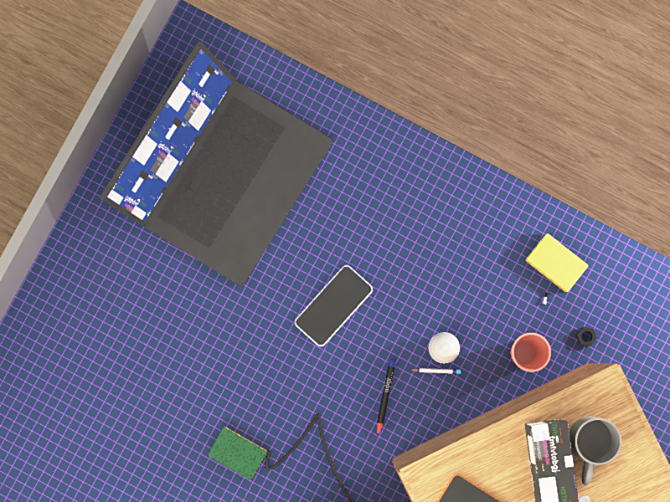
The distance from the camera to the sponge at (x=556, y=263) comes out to 9.0 ft.
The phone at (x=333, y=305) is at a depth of 9.1 ft.
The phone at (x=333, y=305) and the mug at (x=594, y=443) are 1.9 ft apart.
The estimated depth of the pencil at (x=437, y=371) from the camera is 9.0 ft.
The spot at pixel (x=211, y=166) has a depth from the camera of 9.1 ft.
